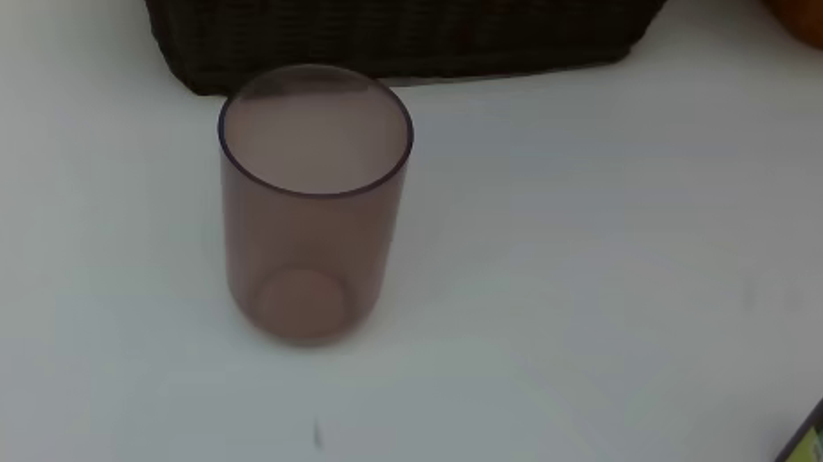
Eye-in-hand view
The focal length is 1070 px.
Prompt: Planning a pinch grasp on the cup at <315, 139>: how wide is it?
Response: Best guess: 6.0 centimetres.

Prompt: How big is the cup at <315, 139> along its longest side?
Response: I make the cup at <315, 139> about 10.5 centimetres.

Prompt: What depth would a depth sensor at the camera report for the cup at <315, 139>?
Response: Approximately 39.9 centimetres.

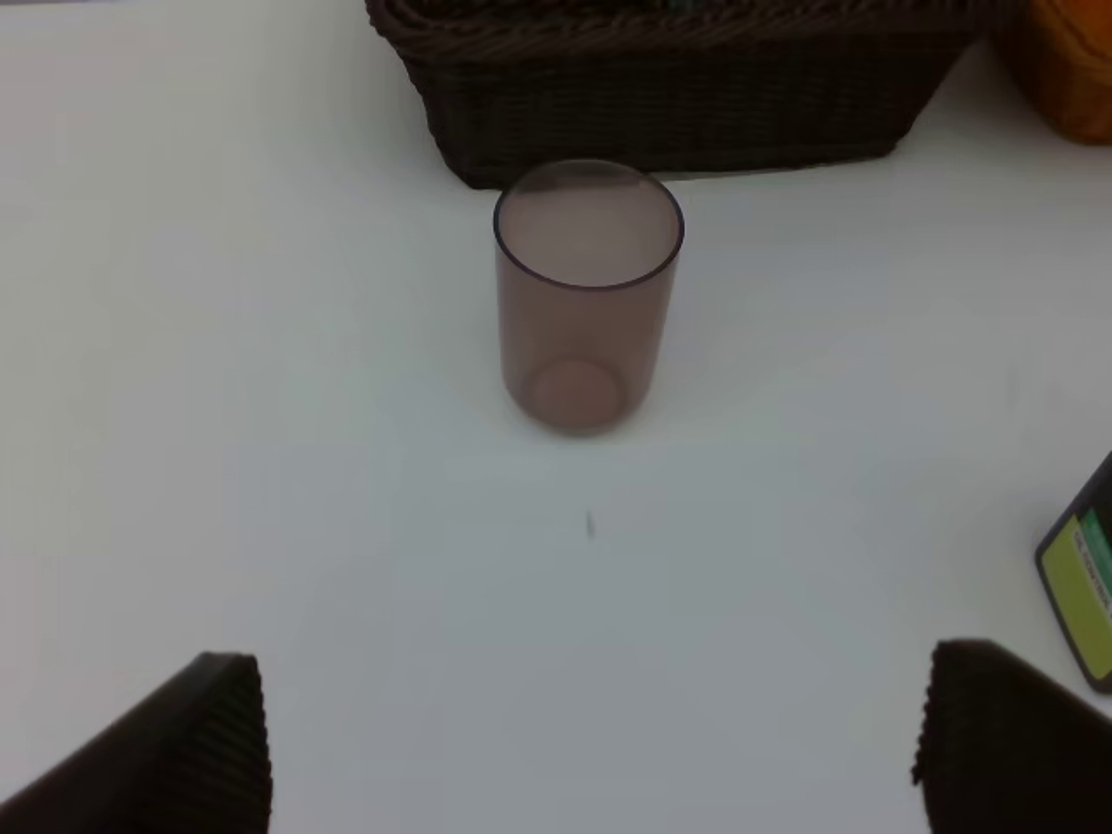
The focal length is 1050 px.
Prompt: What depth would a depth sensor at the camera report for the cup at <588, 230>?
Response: Approximately 39.8 centimetres.

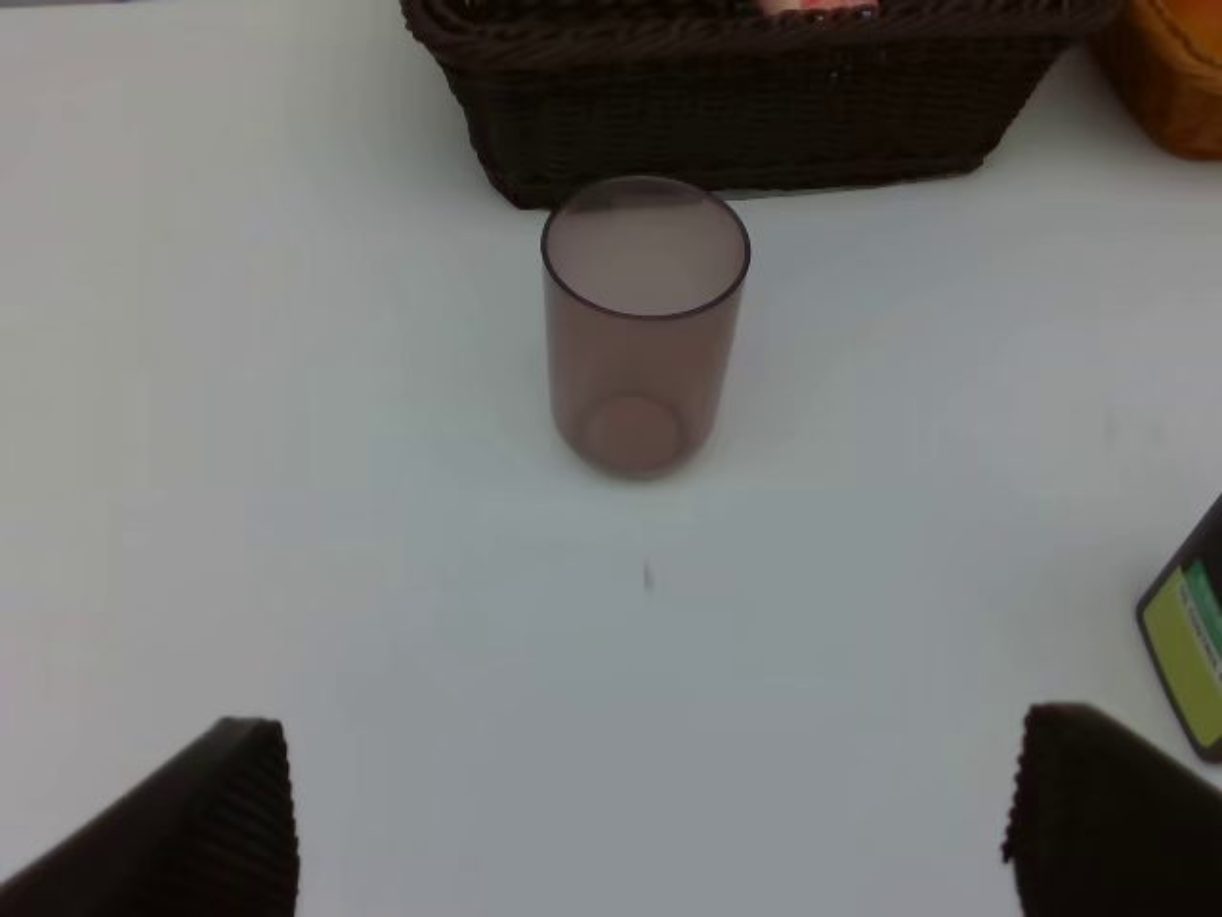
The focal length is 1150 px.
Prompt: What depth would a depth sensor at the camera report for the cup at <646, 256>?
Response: Approximately 39.9 centimetres.

